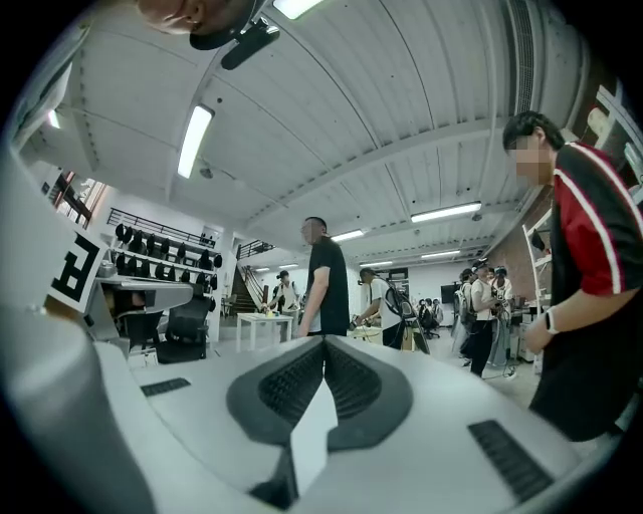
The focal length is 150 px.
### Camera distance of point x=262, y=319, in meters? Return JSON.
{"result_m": 2.228}

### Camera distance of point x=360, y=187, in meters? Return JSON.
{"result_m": 2.396}

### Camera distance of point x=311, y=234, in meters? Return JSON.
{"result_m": 1.235}

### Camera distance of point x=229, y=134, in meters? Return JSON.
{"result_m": 1.394}

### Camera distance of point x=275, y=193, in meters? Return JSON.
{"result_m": 2.629}

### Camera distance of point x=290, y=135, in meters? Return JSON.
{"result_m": 1.517}

